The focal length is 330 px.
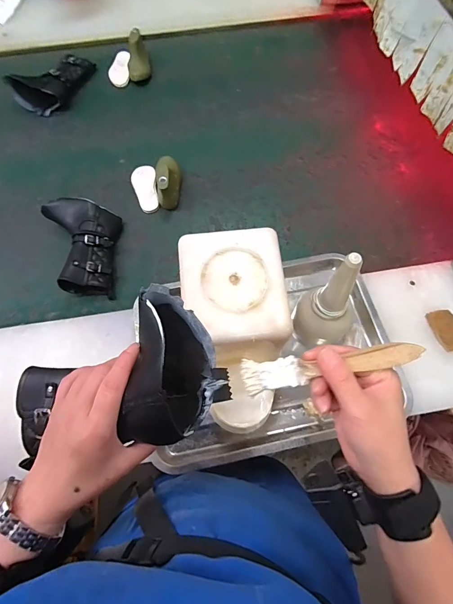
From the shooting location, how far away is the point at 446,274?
0.598 metres

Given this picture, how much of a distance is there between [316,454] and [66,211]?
627mm

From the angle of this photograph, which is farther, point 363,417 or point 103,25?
point 103,25

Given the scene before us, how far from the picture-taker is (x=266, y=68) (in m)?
0.904

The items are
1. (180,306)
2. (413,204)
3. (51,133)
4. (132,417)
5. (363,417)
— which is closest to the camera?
(363,417)

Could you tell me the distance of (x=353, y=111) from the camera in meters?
0.846

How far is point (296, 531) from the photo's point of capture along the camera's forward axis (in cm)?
34.8

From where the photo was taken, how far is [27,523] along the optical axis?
0.827 ft

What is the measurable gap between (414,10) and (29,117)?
886 millimetres

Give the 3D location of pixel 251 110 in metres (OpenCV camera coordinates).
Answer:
(0.065, -0.509, 0.880)

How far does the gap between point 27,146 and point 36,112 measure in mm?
112

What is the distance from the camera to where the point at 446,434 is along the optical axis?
1.100m

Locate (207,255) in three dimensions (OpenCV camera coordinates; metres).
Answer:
(-0.024, -0.058, 0.417)

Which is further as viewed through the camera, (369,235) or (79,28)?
(79,28)

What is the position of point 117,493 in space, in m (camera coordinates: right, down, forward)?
(-0.156, 0.275, 0.479)

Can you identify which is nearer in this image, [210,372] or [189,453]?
[210,372]

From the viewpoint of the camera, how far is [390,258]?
659 mm

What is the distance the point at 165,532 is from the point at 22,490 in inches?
4.85

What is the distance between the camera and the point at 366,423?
0.248m

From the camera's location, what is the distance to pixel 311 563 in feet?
1.043

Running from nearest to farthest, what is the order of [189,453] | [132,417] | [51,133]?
[132,417] → [189,453] → [51,133]

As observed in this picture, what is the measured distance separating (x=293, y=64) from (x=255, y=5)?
0.206 m

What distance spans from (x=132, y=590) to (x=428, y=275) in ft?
2.032
